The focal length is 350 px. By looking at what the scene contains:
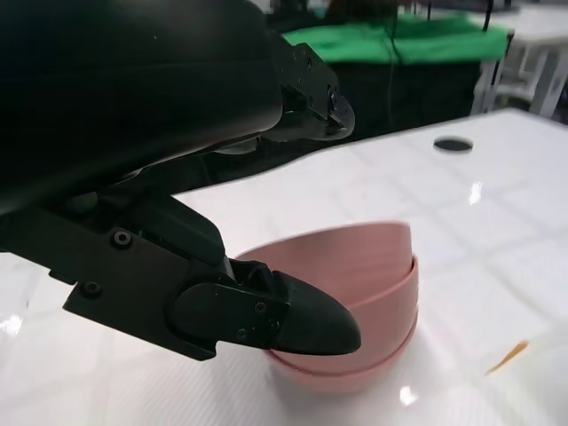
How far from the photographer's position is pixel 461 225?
386 mm

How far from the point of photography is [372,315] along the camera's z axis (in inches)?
7.40

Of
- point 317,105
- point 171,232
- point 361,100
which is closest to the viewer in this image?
point 171,232

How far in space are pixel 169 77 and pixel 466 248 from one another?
0.360 metres

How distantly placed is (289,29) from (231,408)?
102.9 centimetres

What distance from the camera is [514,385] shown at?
240 millimetres

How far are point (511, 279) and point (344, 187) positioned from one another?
22.2 centimetres

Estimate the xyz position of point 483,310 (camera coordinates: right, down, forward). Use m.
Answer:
(0.163, 0.082, 0.293)

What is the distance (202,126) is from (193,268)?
0.040 m

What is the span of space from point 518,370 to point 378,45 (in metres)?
0.719

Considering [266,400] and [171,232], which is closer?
[171,232]

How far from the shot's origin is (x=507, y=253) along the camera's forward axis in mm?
345

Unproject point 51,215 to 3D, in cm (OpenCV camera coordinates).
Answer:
(-5.0, 0.0, 7.4)

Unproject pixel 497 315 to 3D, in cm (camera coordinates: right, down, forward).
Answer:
(17.2, 8.5, 28.7)

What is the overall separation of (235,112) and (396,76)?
2.708 ft

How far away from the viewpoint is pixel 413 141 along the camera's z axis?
1.871ft

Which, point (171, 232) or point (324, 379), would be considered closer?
point (171, 232)

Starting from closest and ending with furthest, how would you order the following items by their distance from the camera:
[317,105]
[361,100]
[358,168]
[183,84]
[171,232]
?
[183,84]
[171,232]
[317,105]
[358,168]
[361,100]

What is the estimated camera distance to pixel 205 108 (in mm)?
69

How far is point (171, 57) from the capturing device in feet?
0.211

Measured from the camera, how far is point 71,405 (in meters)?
0.254

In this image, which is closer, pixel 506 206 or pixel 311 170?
pixel 506 206

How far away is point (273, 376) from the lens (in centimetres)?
26.0
